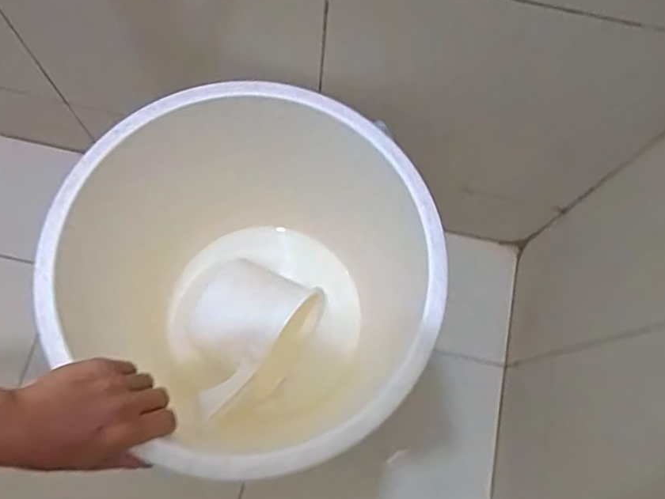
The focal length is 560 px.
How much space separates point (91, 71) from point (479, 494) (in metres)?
0.670

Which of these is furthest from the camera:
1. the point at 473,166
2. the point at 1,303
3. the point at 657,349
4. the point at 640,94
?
the point at 1,303

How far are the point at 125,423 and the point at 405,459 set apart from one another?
0.436m

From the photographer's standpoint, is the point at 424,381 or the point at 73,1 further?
the point at 424,381

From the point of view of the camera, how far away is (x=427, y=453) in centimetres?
72.4

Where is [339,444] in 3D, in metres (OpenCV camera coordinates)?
(0.005, 0.144, 0.422)

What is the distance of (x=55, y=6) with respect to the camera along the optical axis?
0.531 m

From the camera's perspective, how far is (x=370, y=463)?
2.375ft

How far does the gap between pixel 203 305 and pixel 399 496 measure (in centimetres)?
34.4

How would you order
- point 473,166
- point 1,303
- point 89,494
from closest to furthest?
1. point 473,166
2. point 89,494
3. point 1,303

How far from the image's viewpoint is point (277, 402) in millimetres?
701

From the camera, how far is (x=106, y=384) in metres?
0.399

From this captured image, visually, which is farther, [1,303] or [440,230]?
[1,303]

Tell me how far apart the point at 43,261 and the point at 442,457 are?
1.714 feet

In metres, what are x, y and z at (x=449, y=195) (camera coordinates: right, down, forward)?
(0.142, -0.066, 0.685)

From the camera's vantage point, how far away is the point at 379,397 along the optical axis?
0.434 meters

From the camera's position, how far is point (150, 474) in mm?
698

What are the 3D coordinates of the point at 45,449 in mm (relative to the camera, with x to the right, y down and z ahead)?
(-192, 134, 379)

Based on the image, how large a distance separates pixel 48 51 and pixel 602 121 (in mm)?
564

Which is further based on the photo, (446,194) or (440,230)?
(446,194)

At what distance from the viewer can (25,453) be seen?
0.377 meters

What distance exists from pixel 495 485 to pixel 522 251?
0.990ft

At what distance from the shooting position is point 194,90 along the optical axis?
0.500m
